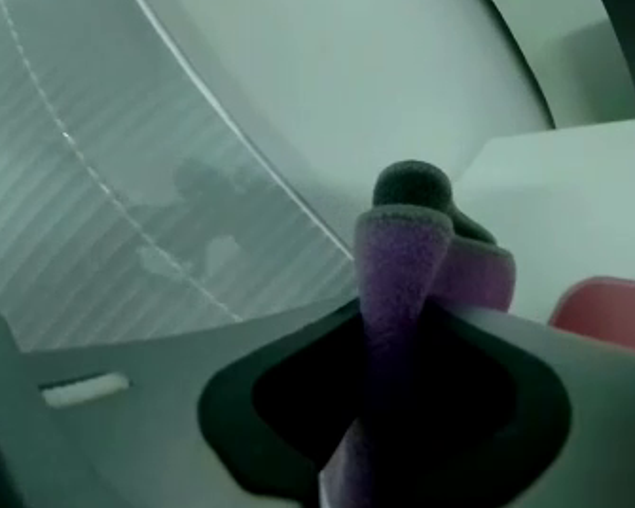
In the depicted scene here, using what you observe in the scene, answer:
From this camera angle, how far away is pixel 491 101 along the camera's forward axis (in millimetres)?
379

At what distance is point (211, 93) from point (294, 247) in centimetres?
20.5

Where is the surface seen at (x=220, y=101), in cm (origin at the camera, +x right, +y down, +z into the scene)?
(-11.3, -15.6, 28.6)

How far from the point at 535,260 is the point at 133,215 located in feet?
1.289

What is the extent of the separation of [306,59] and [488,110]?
1.054 feet

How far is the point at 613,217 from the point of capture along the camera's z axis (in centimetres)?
14.0

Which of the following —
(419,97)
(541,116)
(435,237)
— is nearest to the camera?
(435,237)

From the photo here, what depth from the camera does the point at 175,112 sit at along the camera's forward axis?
0.296 meters

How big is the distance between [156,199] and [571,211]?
0.409 meters

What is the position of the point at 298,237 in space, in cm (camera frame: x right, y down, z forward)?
(-2.4, -1.9, 36.9)

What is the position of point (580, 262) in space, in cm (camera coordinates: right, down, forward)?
(17.7, 2.0, 15.1)

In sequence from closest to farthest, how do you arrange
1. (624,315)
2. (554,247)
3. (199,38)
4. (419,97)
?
(624,315) < (554,247) < (199,38) < (419,97)

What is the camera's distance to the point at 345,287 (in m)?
0.404

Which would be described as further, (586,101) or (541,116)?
(541,116)

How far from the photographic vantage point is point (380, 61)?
1.031 feet

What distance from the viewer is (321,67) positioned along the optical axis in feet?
0.980

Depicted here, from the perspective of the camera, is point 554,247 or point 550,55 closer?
point 554,247

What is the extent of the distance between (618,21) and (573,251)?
19.7cm

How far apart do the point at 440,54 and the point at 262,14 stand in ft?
0.896

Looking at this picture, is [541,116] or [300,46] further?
[541,116]

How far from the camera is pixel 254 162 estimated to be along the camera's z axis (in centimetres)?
33.4

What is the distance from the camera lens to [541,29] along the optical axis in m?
0.254

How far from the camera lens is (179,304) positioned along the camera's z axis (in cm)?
35.1
